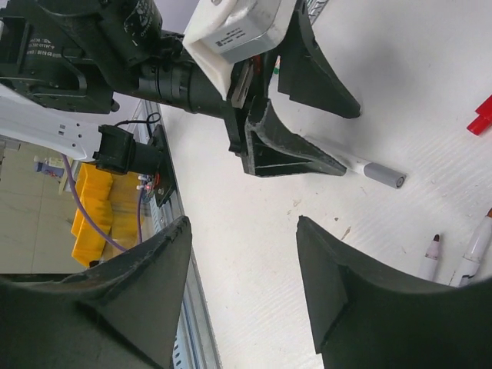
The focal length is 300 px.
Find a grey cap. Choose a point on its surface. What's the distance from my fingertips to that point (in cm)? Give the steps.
Where the fingertips would meet: at (244, 222), depth ≈ 14.9 cm
Grey cap: at (374, 171), depth ≈ 25.1 cm
Forward = object depth - fingertip depth = 25.1 - 14.9 = 10.2 cm
Right of the fingertips ≈ 10.9 cm
Down from the fingertips ≈ -3.1 cm
Distance = sqrt(forward^2 + right^2 + down^2) = sqrt(10.2^2 + 10.9^2 + (-3.1)^2) = 15.2 cm
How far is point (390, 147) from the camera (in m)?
0.246
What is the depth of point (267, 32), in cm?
14.4
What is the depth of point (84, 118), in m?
0.525
